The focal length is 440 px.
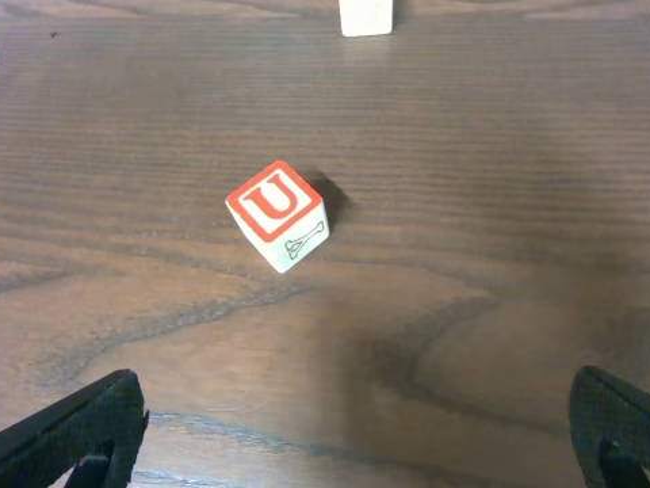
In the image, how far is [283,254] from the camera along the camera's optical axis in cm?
18.4

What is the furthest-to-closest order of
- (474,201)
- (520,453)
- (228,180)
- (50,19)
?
(50,19), (228,180), (474,201), (520,453)

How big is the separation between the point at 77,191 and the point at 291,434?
16.4 centimetres

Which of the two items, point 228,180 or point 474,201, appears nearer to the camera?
point 474,201

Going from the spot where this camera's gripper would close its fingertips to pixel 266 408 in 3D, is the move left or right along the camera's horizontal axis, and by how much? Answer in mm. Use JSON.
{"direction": "left", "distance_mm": 28}

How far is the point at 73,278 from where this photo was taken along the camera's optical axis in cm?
20.9

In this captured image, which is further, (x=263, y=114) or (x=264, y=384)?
(x=263, y=114)

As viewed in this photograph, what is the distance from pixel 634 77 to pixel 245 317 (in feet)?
0.778

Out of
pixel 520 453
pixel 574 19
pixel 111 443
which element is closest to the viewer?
pixel 111 443

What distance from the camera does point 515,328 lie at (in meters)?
0.175

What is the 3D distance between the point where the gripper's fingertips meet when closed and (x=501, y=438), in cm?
9.5

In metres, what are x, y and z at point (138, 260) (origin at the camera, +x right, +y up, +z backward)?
(-0.086, -0.008, -0.209)

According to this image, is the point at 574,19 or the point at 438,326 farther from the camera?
the point at 574,19

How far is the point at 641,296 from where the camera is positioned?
0.175 metres

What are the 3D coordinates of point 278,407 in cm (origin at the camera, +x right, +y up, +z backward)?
(-1.8, -6.4, -17.3)

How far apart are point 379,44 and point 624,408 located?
0.774ft

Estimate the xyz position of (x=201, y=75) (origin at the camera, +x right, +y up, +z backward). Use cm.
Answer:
(-7.2, 9.9, -26.1)

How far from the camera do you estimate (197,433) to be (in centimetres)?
17.2

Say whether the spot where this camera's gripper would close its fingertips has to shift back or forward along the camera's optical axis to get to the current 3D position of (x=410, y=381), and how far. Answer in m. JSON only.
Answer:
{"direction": "forward", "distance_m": 0.076}

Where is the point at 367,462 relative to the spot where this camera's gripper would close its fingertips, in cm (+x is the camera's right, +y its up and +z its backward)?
(1.1, -4.6, -6.6)

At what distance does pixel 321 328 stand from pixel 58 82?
0.224 meters

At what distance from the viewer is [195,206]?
0.720 ft

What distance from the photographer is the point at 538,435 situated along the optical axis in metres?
0.157

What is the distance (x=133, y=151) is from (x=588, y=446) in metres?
0.238

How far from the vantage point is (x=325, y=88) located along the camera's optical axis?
9.67 inches

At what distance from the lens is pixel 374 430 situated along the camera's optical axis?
16.5 cm

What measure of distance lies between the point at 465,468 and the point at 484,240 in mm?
93
